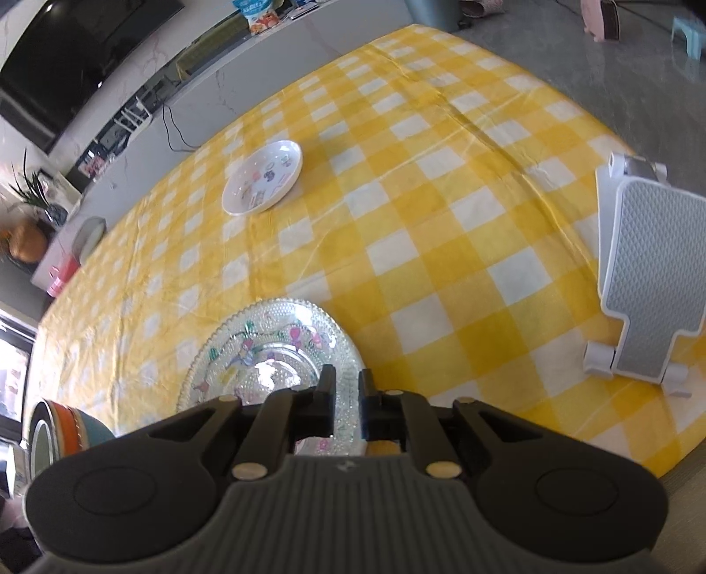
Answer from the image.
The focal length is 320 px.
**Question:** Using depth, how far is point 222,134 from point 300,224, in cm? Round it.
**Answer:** My estimate is 30 centimetres.

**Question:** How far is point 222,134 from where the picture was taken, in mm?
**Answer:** About 441 millimetres from the camera.

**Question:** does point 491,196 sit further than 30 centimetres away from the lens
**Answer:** no

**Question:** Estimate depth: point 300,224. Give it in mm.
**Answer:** About 265 millimetres from the camera.

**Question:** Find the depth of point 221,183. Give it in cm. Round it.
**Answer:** Depth: 36 centimetres.

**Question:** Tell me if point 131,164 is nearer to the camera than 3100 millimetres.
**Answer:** yes

